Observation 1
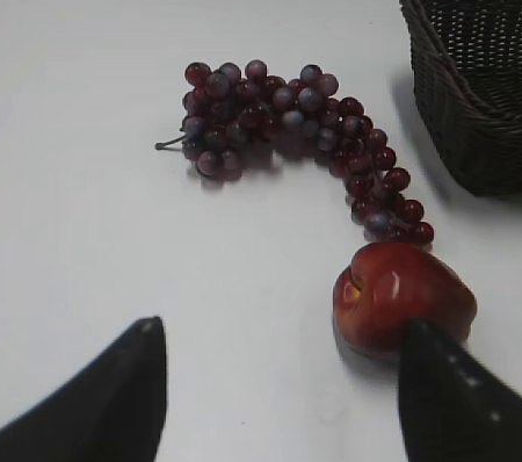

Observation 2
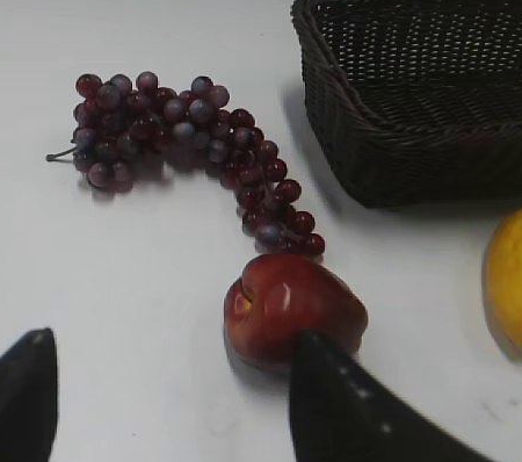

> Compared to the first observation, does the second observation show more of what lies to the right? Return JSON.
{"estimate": "yes"}
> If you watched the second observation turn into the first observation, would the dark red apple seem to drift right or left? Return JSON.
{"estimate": "right"}
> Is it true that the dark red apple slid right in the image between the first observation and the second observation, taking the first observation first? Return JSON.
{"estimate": "no"}
